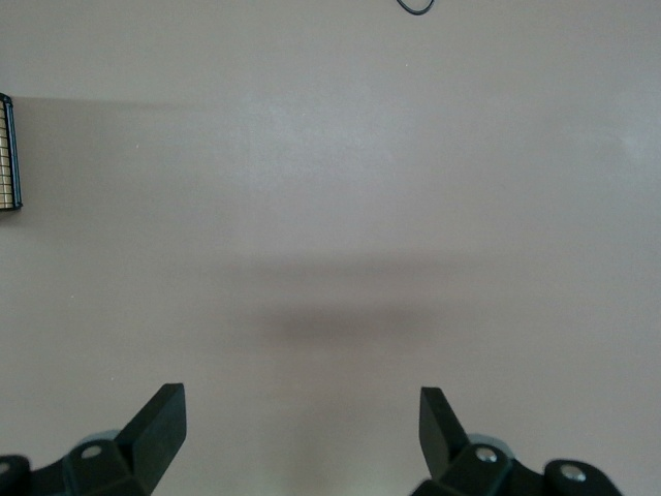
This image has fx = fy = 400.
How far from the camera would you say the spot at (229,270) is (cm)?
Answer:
59.7 cm.
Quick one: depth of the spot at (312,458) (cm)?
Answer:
64.3 cm.
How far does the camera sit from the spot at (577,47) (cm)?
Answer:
56.4 cm.
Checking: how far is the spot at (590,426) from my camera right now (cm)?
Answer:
64.6 cm.
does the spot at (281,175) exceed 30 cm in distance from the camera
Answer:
Yes.
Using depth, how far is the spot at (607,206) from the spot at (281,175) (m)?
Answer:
0.491 m.
